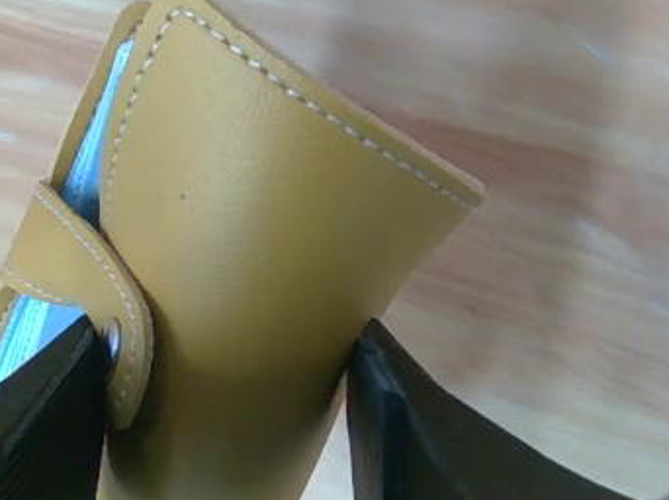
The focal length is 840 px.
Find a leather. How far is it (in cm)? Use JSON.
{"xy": [282, 204], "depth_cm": 11.1}
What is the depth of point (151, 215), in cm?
11.9
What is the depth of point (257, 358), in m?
0.121
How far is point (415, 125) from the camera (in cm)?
20.8
